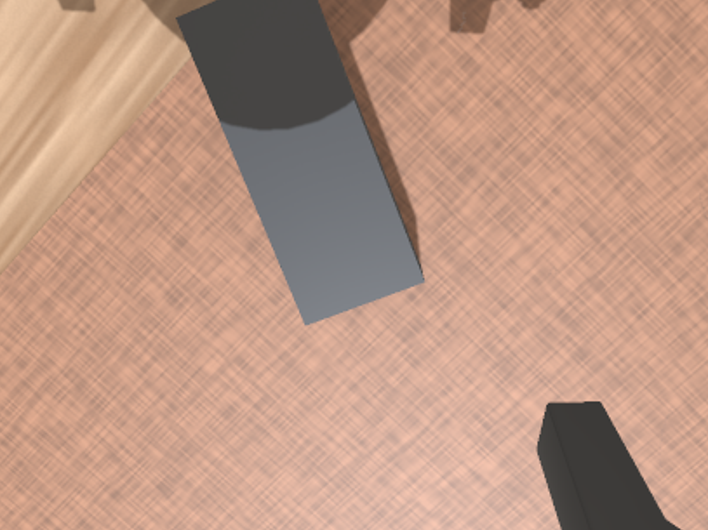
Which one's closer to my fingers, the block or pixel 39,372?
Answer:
The block.
